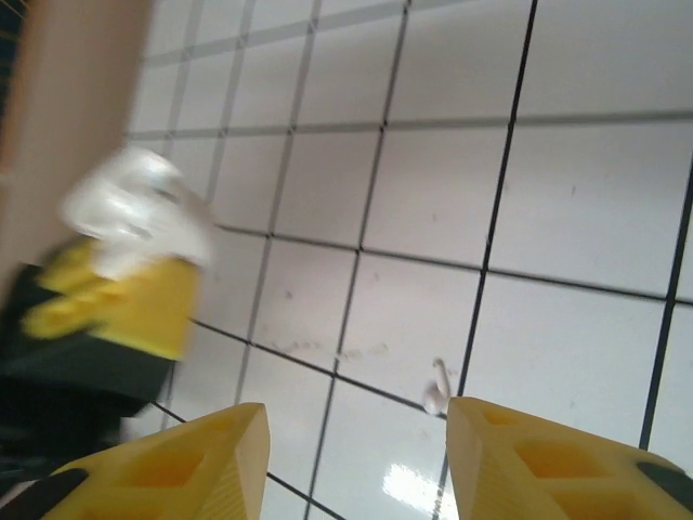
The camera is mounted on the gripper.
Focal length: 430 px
farther one between point column 425, row 193 and point column 565, row 120:
Point column 425, row 193
point column 290, row 443 camera range:
35.1 centimeters
more distant: point column 311, row 72 or point column 582, row 60:
Point column 311, row 72
measured distance point column 670, row 213 to point column 582, row 60:
10.9 centimeters
point column 324, row 477 vs point column 670, row 213 farther:
Point column 324, row 477
Euclidean distance point column 311, row 72 to point column 290, row 443:
32.7 centimeters
